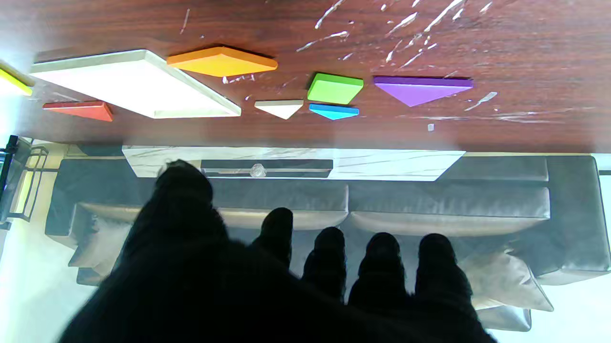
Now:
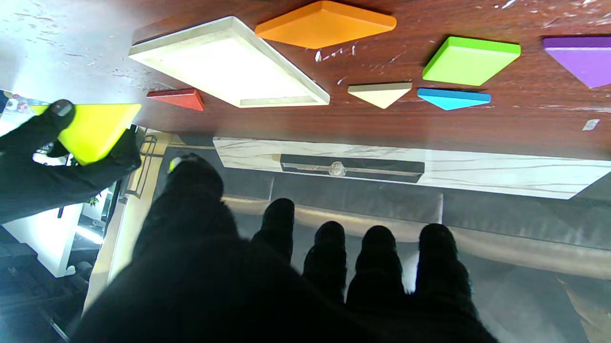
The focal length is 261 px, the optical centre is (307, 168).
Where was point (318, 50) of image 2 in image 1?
[224, 77]
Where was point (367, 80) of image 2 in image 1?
[269, 98]
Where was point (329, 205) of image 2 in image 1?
[252, 204]
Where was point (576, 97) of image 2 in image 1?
[412, 110]
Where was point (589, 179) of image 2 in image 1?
[446, 165]
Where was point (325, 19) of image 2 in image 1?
[224, 60]
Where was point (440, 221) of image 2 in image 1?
[346, 207]
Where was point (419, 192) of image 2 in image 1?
[330, 185]
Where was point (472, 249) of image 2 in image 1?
[371, 226]
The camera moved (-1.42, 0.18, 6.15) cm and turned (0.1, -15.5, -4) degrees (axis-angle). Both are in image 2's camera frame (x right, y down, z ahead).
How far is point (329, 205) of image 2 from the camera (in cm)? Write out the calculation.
Match in image 1: (252, 204)
Lens distortion: small
Without the rotation = (252, 204) rotated by (-0.1, 15.5, 4) degrees = (321, 202)
Parallax in x = 321 − 329 = -8 px, too small to triangulate
Estimated depth ≈ 65.4 cm
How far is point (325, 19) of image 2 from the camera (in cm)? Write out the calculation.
Match in image 1: (224, 60)
Lens distortion: small
Without the rotation = (224, 60) rotated by (-0.1, 15.5, 4) degrees = (304, 62)
Parallax in y = 62 − 19 = 43 px
Pixels from centre = 62 − 168 = -106 px
Depth = (focal length × move down − pixels from centre × move ahead) ÷ parallax = (261 × 0.18 − (-106) × 6.15) ÷ 43 = (46.98 − (-651.9)) ÷ 43 = 698.88 ÷ 43 = 16.3 cm
